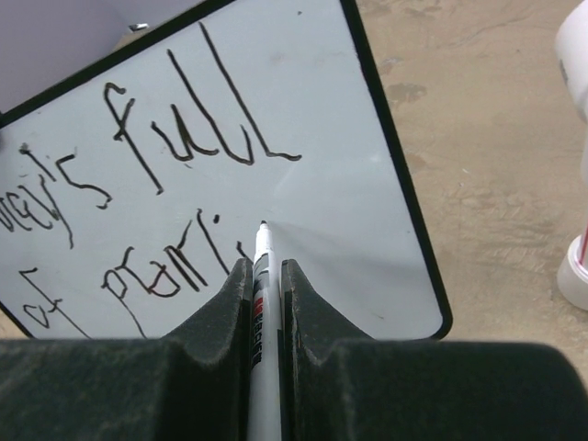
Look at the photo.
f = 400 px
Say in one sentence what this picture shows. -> A dark gripper is holding a white writing tool against a black-edged board with handwriting on it.
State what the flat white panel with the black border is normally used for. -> Writing and wiping off notes
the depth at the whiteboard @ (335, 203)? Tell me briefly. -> The camera is separated from the whiteboard @ (335, 203) by 19.7 cm.
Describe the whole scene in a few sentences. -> A black gripper holds a slim white pen-like tool with its dark tip against a white board with a black border. Handwritten black words run across the board at a slant. The board rests on a brownish surface, and part of a white object shows at the right edge.
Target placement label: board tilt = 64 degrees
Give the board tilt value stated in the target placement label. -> 64 degrees
